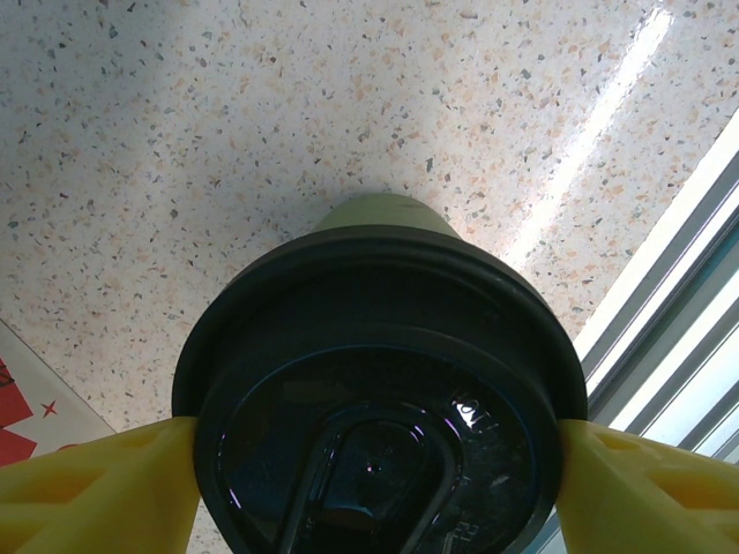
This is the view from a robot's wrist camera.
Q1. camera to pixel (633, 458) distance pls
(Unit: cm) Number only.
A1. 7.1

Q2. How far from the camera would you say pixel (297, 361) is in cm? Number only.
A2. 7.6

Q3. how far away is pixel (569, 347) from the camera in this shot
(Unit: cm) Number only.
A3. 8.8

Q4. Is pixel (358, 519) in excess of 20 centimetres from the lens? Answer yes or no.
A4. No.

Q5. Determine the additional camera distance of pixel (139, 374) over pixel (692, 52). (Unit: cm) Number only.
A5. 6.5

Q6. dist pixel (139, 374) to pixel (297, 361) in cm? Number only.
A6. 18.6

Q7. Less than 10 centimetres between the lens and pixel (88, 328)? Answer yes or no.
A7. No.

